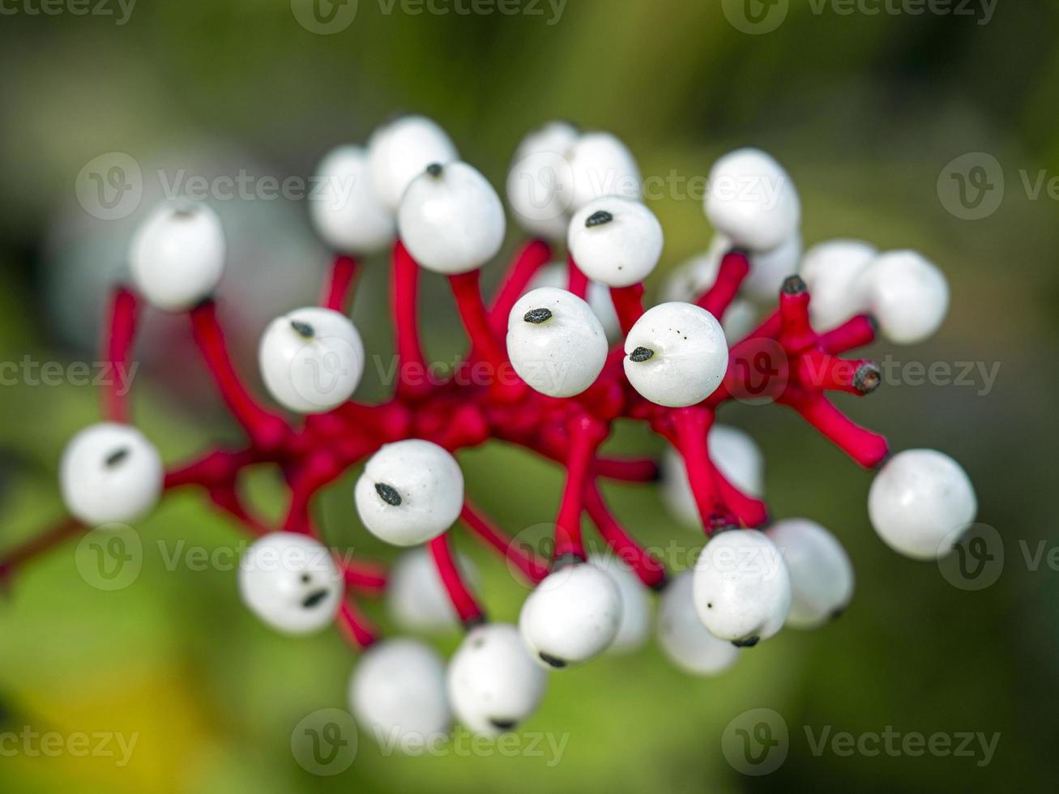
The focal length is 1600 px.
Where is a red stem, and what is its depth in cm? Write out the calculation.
Location: (120, 352)
Endpoints: (114, 420), (124, 286)
Size in pixels = √((124 - 114)² + (420 - 286)²) = 134 px
Actual size ≈ 1.2 cm
Depth = focal length · actual size / size in pixels = 1600 · 1.2 / 134 = 14.3 cm
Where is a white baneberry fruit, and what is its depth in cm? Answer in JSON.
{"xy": [741, 586], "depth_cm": 11.6}
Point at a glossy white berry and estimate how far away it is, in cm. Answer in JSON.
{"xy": [542, 181], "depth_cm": 13.7}
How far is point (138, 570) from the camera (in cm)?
16.9
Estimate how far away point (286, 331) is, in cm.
12.4
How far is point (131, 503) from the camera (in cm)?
13.2
